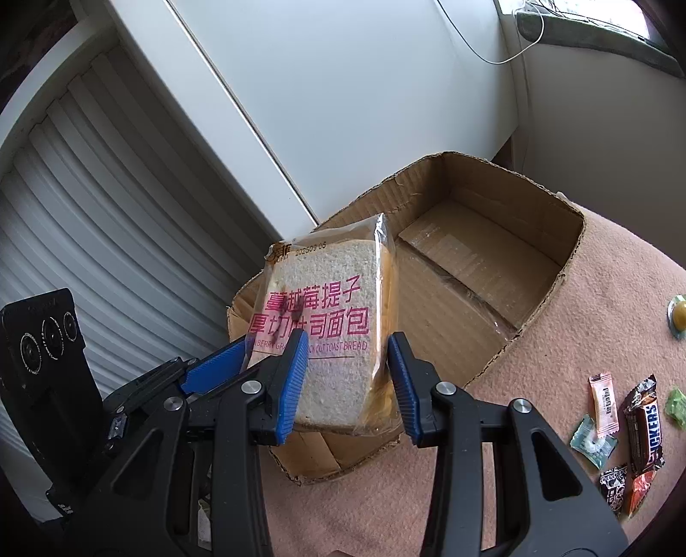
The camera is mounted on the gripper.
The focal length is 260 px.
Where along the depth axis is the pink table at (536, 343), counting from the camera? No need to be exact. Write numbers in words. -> Fifteen centimetres.
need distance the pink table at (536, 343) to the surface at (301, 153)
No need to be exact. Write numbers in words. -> Twenty-six centimetres.
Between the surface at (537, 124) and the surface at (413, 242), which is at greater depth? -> The surface at (537, 124).
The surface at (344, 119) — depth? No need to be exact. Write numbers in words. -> Twenty-four centimetres.
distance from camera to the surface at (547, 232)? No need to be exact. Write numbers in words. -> Seventeen centimetres.
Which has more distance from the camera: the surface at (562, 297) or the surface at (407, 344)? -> The surface at (562, 297).
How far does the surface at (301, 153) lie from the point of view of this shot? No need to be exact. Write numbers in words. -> Twenty-three centimetres.
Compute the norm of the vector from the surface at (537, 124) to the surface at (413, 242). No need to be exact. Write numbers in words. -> Fifty-nine centimetres.
